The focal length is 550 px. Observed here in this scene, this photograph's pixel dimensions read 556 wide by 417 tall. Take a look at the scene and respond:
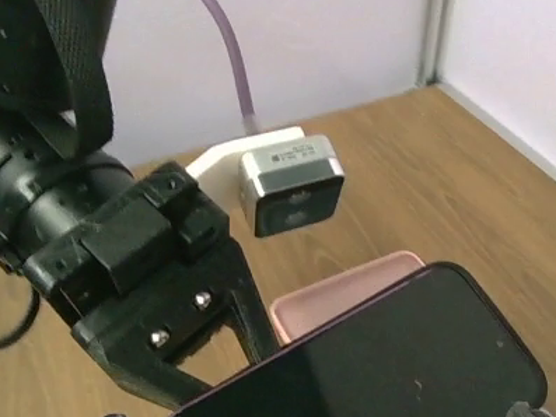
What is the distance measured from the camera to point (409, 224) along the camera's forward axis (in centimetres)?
56.2

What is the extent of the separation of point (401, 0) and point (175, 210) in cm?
64.0

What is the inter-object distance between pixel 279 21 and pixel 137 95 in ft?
0.64

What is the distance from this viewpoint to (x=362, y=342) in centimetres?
21.1

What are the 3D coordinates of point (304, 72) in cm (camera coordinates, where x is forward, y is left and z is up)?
(75.0, -3.7, 18.1)

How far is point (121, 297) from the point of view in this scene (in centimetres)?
20.3

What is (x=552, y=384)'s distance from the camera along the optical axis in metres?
0.41

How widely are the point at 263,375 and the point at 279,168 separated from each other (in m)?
0.09

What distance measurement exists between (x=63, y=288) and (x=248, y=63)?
0.57m

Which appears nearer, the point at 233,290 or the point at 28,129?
the point at 233,290

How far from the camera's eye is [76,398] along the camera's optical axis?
17.34 inches

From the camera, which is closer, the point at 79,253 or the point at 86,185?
the point at 79,253

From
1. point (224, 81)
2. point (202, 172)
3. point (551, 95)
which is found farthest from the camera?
point (224, 81)

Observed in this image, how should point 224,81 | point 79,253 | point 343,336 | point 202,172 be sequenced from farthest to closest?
point 224,81, point 202,172, point 343,336, point 79,253

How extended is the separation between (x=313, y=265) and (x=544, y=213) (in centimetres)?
25.3

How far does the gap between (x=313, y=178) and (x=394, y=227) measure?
0.35 m

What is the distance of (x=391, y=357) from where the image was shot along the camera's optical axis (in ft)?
0.69

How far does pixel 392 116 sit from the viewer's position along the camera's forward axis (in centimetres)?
72.1

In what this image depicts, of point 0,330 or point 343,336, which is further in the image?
point 0,330

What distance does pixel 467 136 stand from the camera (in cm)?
67.6

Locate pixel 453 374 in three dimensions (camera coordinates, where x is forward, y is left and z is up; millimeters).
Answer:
(210, -70, -66)

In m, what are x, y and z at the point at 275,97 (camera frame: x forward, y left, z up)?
(0.756, 0.003, 0.148)

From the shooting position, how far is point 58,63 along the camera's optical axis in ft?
0.71
